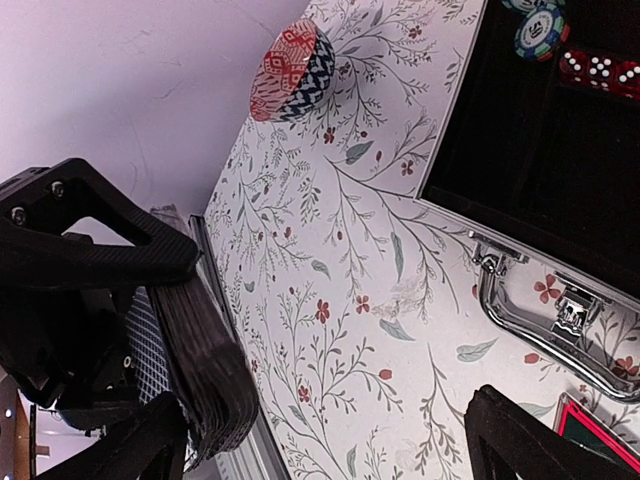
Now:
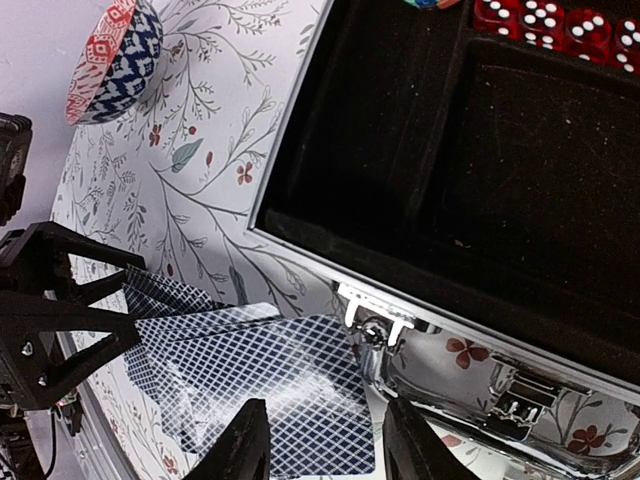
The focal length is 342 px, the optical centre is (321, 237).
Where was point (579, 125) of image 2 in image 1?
[625, 143]
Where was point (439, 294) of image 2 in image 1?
[525, 233]
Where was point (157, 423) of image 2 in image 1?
[302, 358]
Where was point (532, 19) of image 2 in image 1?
[594, 71]
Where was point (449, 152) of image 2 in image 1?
[541, 159]
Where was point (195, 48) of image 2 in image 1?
[362, 70]
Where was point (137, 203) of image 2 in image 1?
[312, 186]
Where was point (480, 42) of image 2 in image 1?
[562, 87]
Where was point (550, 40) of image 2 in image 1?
[606, 85]
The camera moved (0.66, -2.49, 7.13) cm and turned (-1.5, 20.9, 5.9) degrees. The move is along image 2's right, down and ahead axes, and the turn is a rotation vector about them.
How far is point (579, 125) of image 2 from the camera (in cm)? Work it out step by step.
In image 1: (625, 143)
Lens distortion: too large to triangulate
Depth ≈ 8.5 cm
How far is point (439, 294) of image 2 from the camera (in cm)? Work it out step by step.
In image 1: (525, 233)
Lens distortion: too large to triangulate
Depth ≈ 7.7 cm
